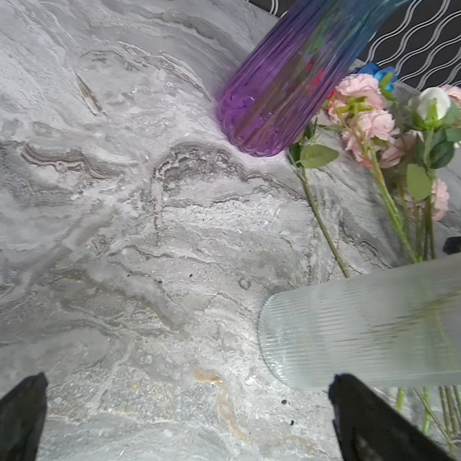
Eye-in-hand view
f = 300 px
The green stem at pixel (301, 174) sits on which side of the fingers, left or right?
right

16 cm forward along the gripper axis — would that still leave it short of the green stem at pixel (301, 174)?
yes

The gripper needs to line up with the purple-blue vase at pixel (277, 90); what side-to-side move does that take?
right by 9.2 cm

Gripper-frame vertical error to the purple-blue vase?
up by 6.6 cm

